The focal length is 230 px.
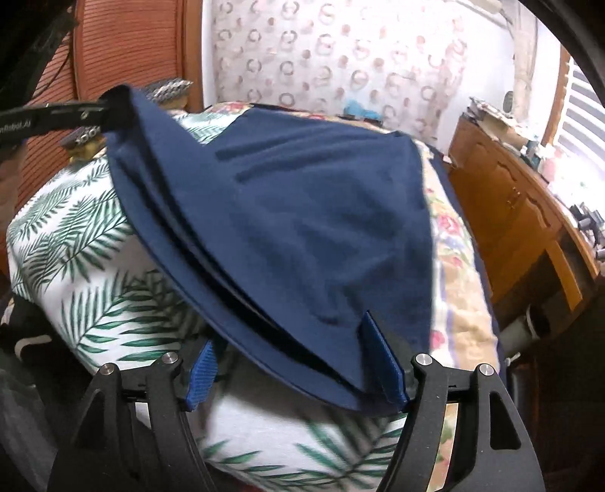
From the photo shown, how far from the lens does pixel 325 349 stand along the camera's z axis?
0.320 feet

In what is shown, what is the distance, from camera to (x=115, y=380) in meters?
0.053

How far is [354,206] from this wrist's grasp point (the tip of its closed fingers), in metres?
0.085

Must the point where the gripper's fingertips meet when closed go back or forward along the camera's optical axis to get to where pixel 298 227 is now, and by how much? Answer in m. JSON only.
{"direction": "forward", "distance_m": 0.024}

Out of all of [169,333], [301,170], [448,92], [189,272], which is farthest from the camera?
[448,92]

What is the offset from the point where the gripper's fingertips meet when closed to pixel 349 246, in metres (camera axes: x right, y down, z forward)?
(0.031, -0.039, 0.010)

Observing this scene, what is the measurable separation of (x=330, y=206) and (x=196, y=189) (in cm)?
9.8

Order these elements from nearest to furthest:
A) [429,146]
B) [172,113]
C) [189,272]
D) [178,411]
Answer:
[178,411] < [189,272] < [172,113] < [429,146]

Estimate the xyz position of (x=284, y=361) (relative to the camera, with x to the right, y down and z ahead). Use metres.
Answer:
(-0.005, 0.048, 0.094)

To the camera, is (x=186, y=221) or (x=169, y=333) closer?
(x=186, y=221)

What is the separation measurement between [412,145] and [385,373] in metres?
0.263

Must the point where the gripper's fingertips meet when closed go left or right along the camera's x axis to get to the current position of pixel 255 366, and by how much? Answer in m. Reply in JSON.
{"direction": "left", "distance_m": 0.024}

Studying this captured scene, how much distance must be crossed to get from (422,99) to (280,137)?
6.512 ft

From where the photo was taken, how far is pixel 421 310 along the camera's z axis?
0.104 metres

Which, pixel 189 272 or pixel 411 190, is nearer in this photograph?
pixel 189 272

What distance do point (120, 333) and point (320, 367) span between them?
0.424 ft

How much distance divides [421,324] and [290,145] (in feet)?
0.705

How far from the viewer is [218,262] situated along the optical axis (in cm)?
9.6

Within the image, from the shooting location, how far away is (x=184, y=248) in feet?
0.319

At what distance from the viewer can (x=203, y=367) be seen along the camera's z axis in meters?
0.075

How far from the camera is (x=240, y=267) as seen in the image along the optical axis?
0.102 metres

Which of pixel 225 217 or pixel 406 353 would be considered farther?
pixel 225 217

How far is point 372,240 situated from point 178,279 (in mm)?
110

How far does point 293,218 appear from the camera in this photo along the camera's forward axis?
16.1 cm

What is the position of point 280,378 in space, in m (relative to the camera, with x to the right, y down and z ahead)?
(-0.007, 0.055, 0.090)

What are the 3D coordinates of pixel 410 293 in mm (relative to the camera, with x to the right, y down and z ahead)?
(59, 22, 110)

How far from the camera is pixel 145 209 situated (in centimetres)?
9.3
